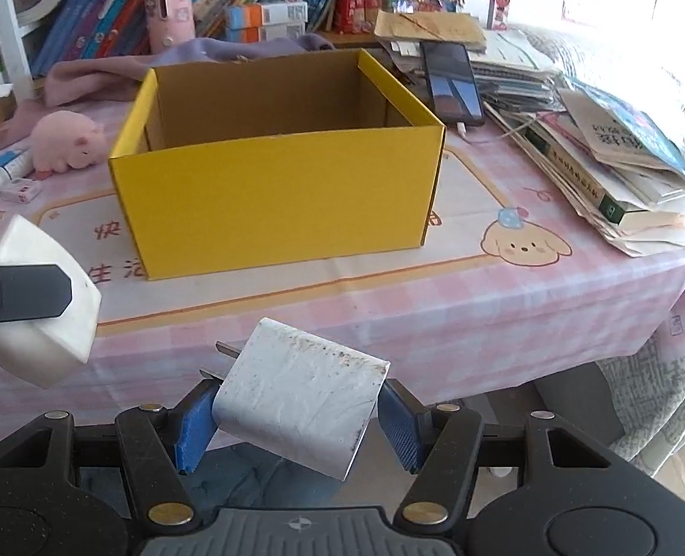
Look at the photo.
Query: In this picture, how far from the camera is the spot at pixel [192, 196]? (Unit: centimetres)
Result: It's roughly 28.8 centimetres from the lens.
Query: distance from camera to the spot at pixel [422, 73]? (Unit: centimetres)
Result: The spot at pixel [422, 73] sits about 62.2 centimetres away.
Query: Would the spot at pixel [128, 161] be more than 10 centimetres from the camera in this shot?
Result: yes
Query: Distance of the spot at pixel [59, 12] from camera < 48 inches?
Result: yes
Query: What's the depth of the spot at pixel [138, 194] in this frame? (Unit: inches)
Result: It's about 10.8 inches away.
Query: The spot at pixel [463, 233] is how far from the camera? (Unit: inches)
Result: It's roughly 15.8 inches from the lens.
